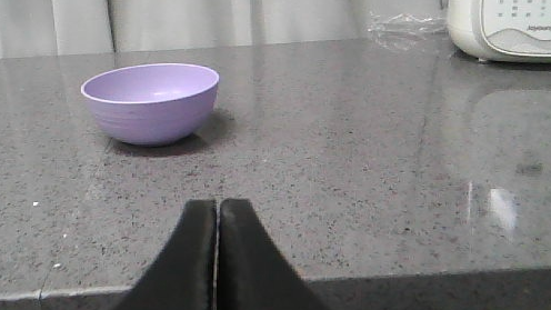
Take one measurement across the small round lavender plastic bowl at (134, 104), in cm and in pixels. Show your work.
Actual size ≈ 11.4 cm
Endpoints: (88, 104), (213, 104)
Apparent size = 213 - 88 = 125 px
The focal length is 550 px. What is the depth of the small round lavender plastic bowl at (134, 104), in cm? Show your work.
Distance = focal length * actual size / apparent size = 550 * 11.4 / 125 = 50.2 cm
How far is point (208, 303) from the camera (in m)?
0.079
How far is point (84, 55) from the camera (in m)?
0.927
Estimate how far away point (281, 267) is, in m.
0.089
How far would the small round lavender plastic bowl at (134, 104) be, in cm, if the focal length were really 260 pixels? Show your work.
Distance = focal length * actual size / apparent size = 260 * 11.4 / 125 = 23.7 cm
